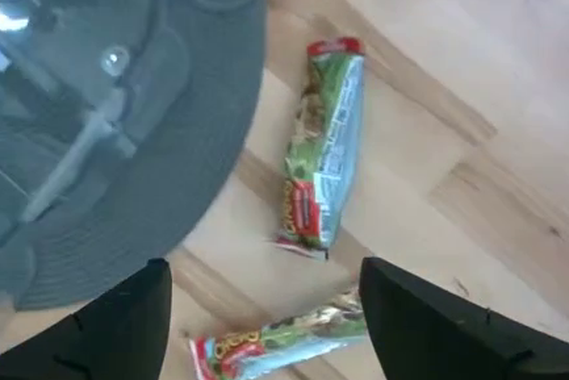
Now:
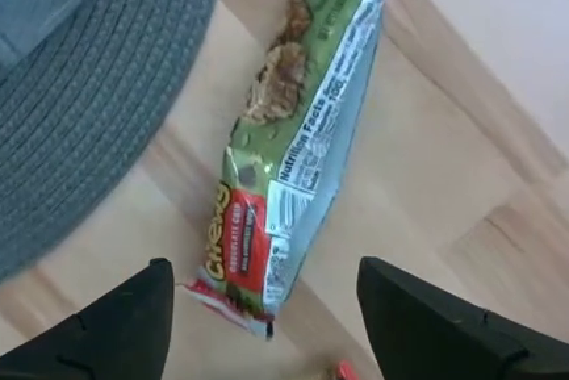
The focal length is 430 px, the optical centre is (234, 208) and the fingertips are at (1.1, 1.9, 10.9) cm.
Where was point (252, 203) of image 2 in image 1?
[305, 187]
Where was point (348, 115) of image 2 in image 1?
[353, 127]
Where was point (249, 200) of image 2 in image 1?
[303, 186]
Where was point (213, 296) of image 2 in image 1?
[291, 244]
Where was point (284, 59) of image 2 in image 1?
[311, 104]
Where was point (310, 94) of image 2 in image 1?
[328, 120]
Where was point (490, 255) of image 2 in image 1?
[457, 194]
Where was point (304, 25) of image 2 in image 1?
[318, 83]
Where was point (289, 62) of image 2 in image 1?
[314, 105]
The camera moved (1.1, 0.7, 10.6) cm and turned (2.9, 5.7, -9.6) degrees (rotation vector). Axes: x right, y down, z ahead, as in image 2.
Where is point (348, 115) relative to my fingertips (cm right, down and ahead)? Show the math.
In image 1: (353, 127)
Lens distortion: small
Corrected for the turn = (353, 127) rotated by (-2.9, -5.7, 9.6) degrees = (317, 168)
Disparity in y = 168 - 115 = 53 px
Pixels from centre = 168 - 208 = -40 px
Depth = (focal length * move down - pixels from centre * move ahead) / disparity = (430 * 0.7 - (-40) * 10.6) / 53 = (301 - (-424)) / 53 = 725 / 53 = 13.7 cm
Right of the camera = (x - centre x) * depth / focal length = (348 - 234) * 13.7 / 430 = 3.6 cm
Down from the camera = (y - centre y) * depth / focal length = (115 - 208) * 13.7 / 430 = -3.0 cm
Offset = (right, down, depth) - fingertips = (3.6, -3.0, 13.7) - (1.1, 1.9, 10.9) = (2.5, -4.9, 2.8) cm
Between the fingers? no
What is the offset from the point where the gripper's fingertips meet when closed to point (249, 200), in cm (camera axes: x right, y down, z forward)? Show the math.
In image 1: (303, 186)
Lens distortion: small
Corrected for the turn = (303, 186) rotated by (-2.9, -5.7, 9.6) degrees = (261, 216)
Disparity in y = 216 - 200 = 16 px
Pixels from centre = 216 - 208 = 8 px
Depth = (focal length * move down - pixels from centre * move ahead) / disparity = (430 * 0.7 - 8 * 10.6) / 16 = (301 - 84.8) / 16 = 216.2 / 16 = 13.5 cm
Right of the camera = (x - centre x) * depth / focal length = (249 - 234) * 13.5 / 430 = 0.5 cm
Down from the camera = (y - centre y) * depth / focal length = (200 - 208) * 13.5 / 430 = -0.3 cm
Offset = (right, down, depth) - fingertips = (0.5, -0.3, 13.5) - (1.1, 1.9, 10.9) = (-0.6, -2.2, 2.6) cm
Between the fingers? no
